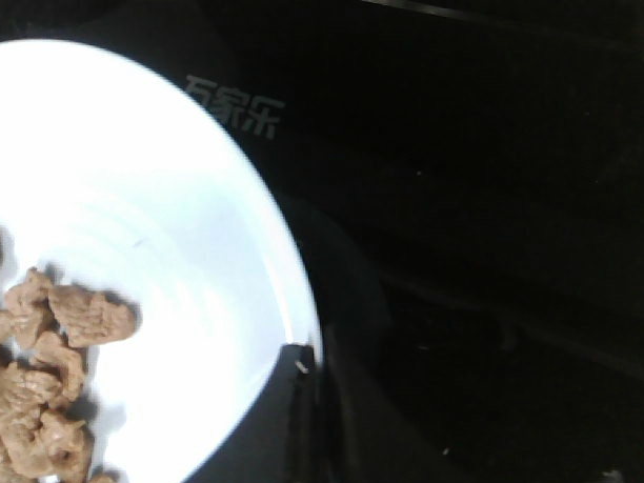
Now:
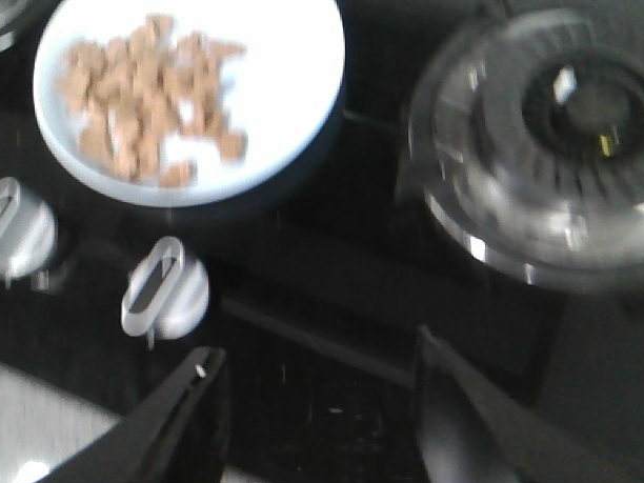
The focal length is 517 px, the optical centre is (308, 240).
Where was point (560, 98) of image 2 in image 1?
out of view
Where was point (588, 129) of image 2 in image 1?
out of view
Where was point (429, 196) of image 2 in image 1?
out of view
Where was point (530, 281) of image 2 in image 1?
out of view
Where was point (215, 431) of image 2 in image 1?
on the gripper
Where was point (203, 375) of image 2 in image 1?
on the gripper
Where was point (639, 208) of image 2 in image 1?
out of view
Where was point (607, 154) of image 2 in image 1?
out of view
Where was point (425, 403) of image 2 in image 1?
on the gripper
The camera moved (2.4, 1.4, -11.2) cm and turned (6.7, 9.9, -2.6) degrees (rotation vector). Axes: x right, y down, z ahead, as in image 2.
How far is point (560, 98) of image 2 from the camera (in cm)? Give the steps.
In image 1: out of view, so can't triangulate
Depth by eye ≈ 26.9 cm
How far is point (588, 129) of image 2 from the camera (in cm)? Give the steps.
In image 1: out of view, so can't triangulate
Depth by eye ≈ 25.9 cm
